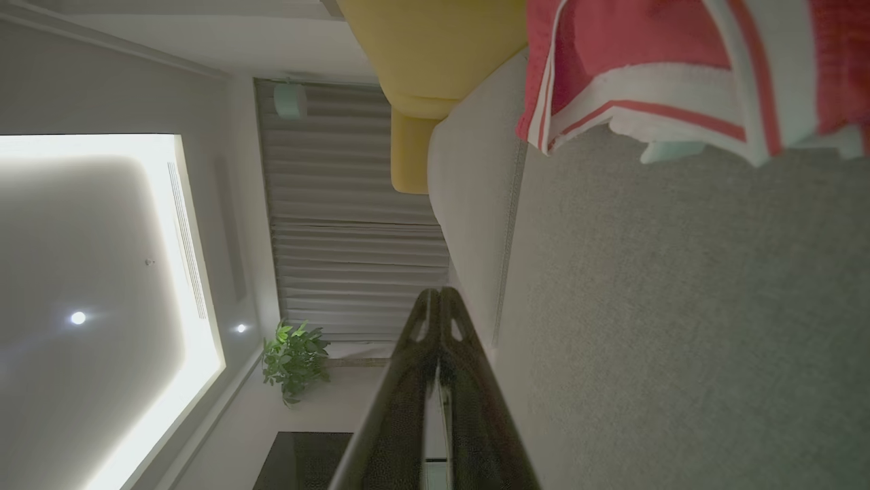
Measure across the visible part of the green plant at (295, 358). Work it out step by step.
Actual size ≈ 76.5 cm
Endpoints: (294, 404), (296, 327)
Size in the image = √((296 - 294)² + (404 - 327)²) = 77 px
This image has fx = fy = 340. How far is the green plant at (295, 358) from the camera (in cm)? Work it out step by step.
Depth = focal length · actual size / size in the image = 340 · 76.5 / 77 = 337.8 cm
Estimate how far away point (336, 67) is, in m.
2.454
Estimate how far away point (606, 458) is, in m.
0.191
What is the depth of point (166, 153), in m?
2.527
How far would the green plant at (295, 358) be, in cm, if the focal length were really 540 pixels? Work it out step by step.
Depth = focal length · actual size / size in the image = 540 · 76.5 / 77 = 536.5 cm
